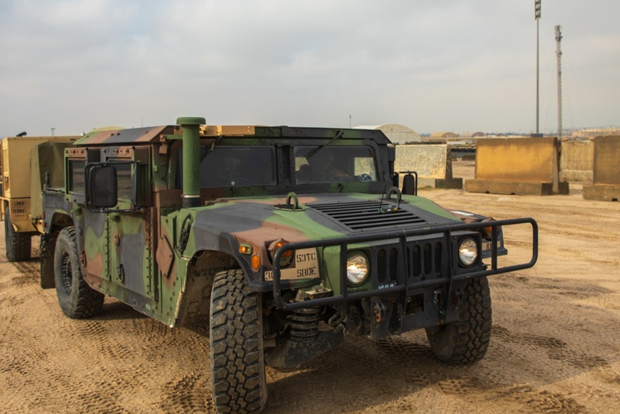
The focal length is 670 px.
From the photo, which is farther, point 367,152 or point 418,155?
point 418,155

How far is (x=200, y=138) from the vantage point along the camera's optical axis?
16.1 feet

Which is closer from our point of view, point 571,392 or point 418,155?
point 571,392

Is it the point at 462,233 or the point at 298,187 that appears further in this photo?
the point at 298,187

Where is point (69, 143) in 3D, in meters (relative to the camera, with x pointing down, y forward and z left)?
(-0.84, 8.65, 3.18)

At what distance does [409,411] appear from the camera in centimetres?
419

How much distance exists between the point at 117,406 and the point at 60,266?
290 centimetres

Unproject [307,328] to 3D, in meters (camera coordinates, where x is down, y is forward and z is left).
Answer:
(0.74, 4.07, 0.02)

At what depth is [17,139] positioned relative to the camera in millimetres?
9816

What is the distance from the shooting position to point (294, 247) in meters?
3.58

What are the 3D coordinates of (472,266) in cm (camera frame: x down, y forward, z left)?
(40, 448, -107)

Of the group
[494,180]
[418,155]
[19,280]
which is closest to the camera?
[19,280]

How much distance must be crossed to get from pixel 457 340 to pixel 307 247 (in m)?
1.79

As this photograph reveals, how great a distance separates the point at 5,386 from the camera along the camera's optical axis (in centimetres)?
462

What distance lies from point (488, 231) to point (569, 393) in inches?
46.7

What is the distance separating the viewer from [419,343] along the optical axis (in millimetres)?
5589

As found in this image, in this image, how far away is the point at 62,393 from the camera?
14.8 feet

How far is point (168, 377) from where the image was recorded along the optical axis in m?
4.84

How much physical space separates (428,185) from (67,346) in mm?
17859

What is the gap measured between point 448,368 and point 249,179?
6.72ft

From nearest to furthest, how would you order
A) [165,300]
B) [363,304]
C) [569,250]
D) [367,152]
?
[363,304] < [165,300] < [367,152] < [569,250]

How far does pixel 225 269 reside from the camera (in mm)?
4644

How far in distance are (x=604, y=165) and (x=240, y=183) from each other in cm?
1383
